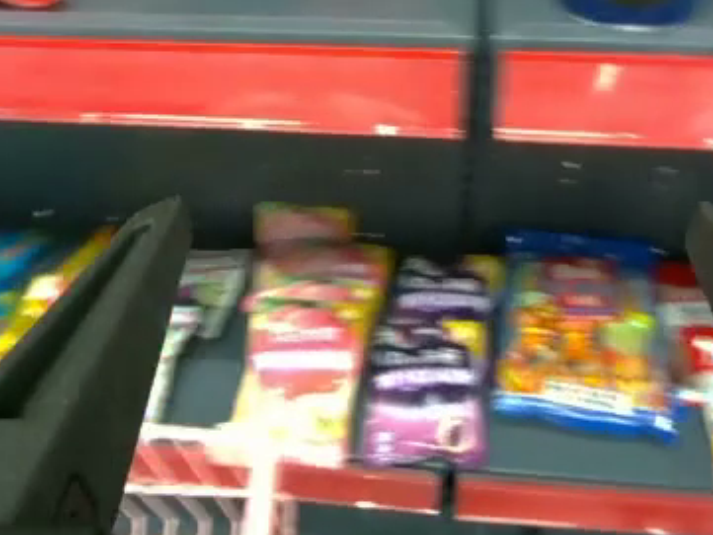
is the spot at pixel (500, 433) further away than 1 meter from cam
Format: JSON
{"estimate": false}
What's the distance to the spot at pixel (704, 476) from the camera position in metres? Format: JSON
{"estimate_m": 0.549}
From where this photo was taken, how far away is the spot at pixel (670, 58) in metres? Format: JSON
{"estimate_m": 0.259}
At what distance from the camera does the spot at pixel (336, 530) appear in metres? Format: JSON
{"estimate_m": 0.890}
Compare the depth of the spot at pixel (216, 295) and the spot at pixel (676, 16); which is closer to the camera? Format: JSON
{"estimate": "spot at pixel (676, 16)"}
